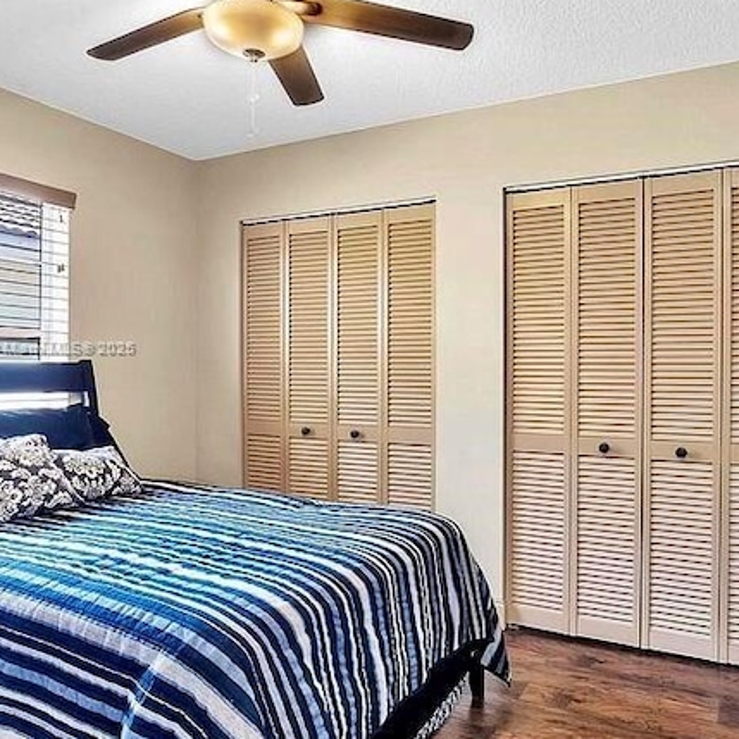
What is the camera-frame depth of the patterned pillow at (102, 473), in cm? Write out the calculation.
Edges: (53, 450), (140, 490)
Physical span parallel to the image plane ≈ 38.2 cm
Apparent span = √((140 − 53)² + (490 − 450)²) = 96 px
Focal length ≈ 700 px
Distance from the camera = focal length × physical span / apparent span = 700 × 38.2 / 96 = 278.5 cm
